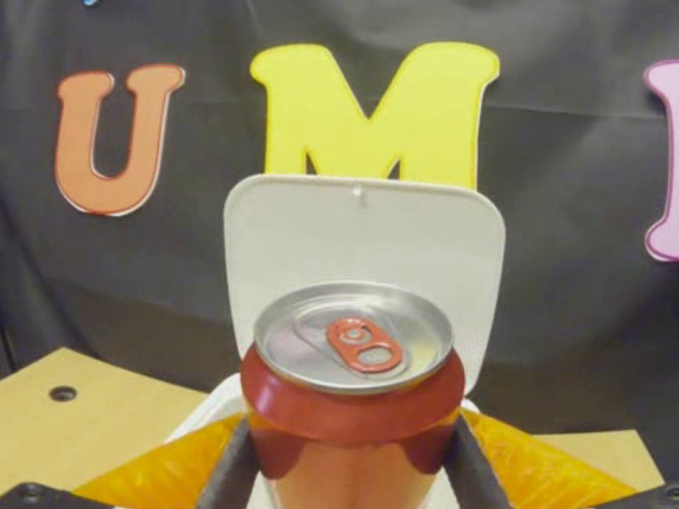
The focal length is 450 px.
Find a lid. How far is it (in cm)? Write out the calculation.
Position in the image: (406, 234)
Edge pixels: (226, 250), (497, 295)
Size in pixels = √((497 − 226)² + (295 − 250)²) = 275 px
Real size ≈ 18.9 cm
Distance = focal length × real size ÷ size in pixels = 450 × 18.9 ÷ 275 = 30.9 cm
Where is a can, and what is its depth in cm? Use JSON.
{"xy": [350, 363], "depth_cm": 10.5}
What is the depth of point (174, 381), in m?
0.729
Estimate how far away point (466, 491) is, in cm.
9.9
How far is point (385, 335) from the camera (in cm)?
11.5
